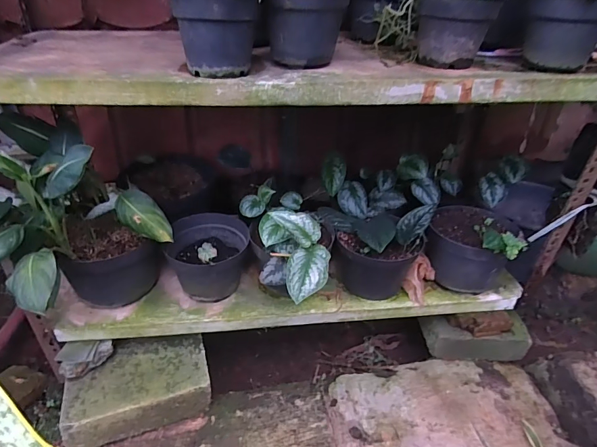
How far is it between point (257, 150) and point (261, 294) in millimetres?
457

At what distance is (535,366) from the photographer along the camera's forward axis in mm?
996

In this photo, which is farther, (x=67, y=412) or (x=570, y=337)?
(x=570, y=337)

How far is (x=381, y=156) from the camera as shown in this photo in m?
1.175

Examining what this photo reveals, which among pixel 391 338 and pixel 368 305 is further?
pixel 391 338

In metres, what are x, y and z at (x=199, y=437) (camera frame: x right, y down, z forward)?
(-0.187, 0.405, 0.715)

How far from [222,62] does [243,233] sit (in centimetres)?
41.2

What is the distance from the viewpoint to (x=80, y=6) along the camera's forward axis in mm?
861

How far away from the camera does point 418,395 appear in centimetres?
82.1

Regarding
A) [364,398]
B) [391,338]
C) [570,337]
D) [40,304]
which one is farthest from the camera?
[570,337]

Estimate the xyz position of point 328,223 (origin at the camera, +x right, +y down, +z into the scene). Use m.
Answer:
(0.064, 0.001, 0.829)

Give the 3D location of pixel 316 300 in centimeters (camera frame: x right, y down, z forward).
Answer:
(3.8, 16.4, 82.3)

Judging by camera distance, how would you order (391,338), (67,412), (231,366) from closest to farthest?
(67,412), (231,366), (391,338)

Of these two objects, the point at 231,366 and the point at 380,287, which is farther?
the point at 231,366

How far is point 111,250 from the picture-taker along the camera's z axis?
2.475ft

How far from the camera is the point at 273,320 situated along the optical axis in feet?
2.551

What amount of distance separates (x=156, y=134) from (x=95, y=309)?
1.627ft

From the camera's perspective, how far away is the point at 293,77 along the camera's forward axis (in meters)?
0.544

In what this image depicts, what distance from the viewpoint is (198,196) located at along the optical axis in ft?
3.158

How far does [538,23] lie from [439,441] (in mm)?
745

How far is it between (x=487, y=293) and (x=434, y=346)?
169 millimetres

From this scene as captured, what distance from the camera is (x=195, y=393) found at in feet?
2.361

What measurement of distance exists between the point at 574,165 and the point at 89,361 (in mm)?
1005
